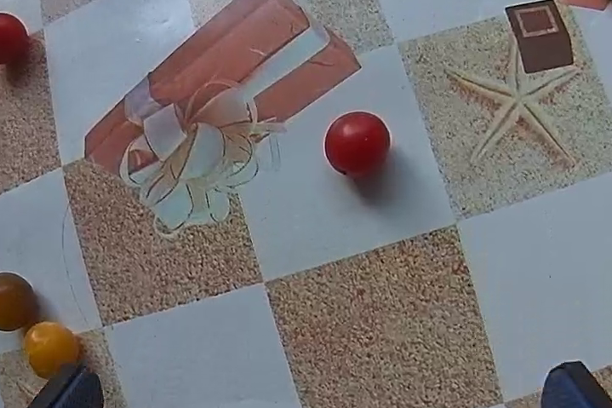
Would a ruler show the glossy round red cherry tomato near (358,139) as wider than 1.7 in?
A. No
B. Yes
A
